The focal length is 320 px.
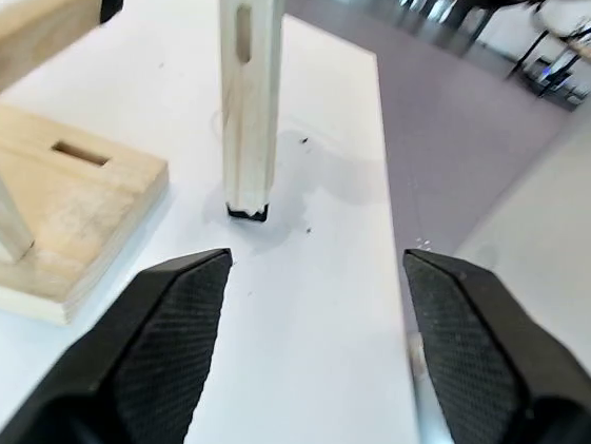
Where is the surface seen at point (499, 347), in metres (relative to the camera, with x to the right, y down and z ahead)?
(0.035, 0.021, 0.052)

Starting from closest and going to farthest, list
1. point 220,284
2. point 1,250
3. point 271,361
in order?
1. point 220,284
2. point 1,250
3. point 271,361

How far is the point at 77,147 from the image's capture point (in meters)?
0.244

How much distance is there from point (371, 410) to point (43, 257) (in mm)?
219

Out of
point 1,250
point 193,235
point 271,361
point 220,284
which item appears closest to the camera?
point 220,284

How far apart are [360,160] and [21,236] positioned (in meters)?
0.330

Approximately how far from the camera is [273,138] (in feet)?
0.750

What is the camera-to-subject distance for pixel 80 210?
21.2cm

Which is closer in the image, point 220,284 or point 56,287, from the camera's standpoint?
point 220,284

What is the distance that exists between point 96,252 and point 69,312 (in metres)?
0.036

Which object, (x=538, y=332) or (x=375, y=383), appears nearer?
(x=538, y=332)

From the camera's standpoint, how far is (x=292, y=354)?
216mm

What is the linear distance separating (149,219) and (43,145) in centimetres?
8.4

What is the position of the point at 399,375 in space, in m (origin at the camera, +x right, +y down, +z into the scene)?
(0.077, 0.114, 0.228)

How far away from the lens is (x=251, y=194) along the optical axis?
0.247m

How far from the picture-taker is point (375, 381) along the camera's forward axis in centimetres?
22.0

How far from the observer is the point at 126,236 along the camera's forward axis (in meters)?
0.230

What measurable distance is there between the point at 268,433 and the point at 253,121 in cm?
19.0

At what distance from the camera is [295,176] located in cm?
34.0

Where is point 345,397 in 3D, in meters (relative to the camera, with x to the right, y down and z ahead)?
(0.033, 0.117, 0.207)

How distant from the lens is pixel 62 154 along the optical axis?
0.778 ft

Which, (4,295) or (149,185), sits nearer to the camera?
(4,295)

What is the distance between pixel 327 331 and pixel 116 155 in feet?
0.674
